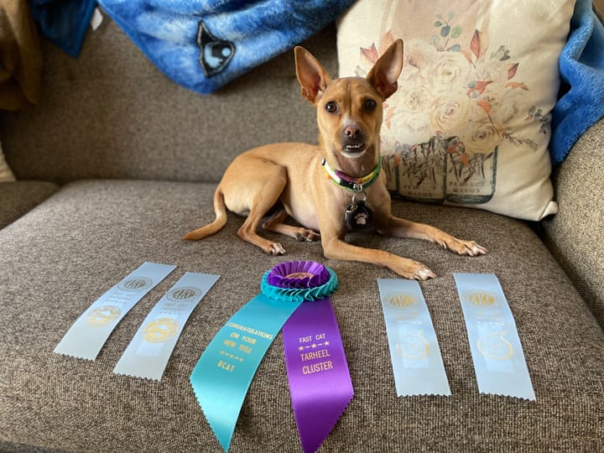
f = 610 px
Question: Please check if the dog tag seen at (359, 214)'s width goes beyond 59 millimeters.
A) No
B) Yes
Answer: A

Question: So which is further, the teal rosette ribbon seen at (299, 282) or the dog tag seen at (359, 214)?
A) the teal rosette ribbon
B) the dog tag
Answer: B

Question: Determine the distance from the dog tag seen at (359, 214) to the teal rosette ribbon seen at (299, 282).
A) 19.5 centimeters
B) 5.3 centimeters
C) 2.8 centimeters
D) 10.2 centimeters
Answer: A

